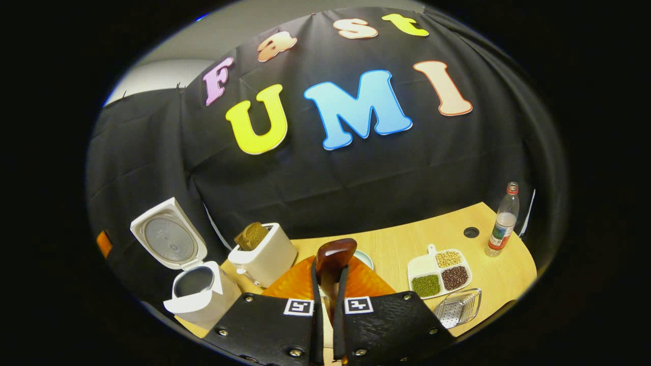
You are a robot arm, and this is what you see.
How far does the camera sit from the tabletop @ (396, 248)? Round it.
Roughly 42 cm from the viewpoint.
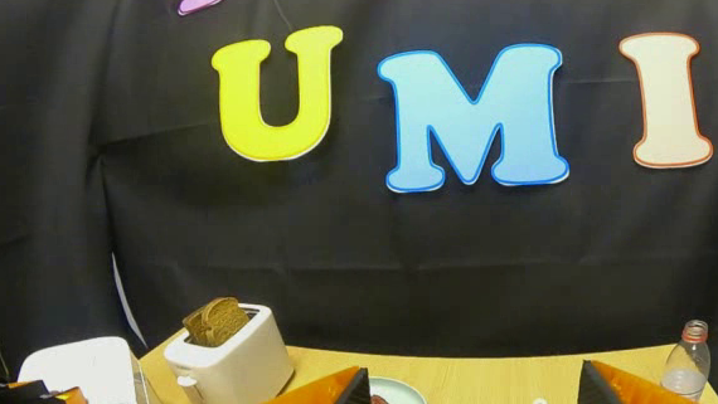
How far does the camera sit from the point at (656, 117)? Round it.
Roughly 58 cm from the viewpoint.
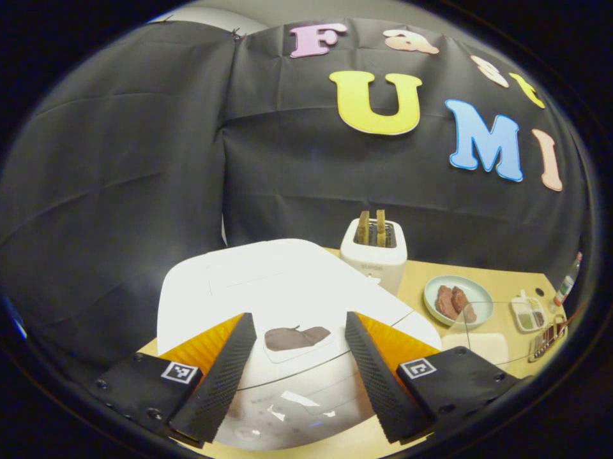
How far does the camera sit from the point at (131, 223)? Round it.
Roughly 55 cm from the viewpoint.
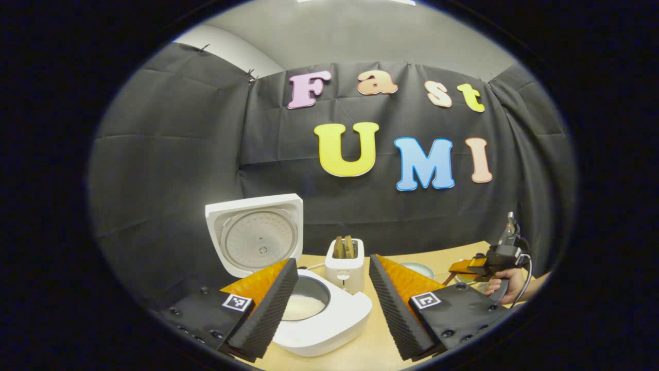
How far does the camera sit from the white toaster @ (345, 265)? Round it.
Roughly 50 cm from the viewpoint.
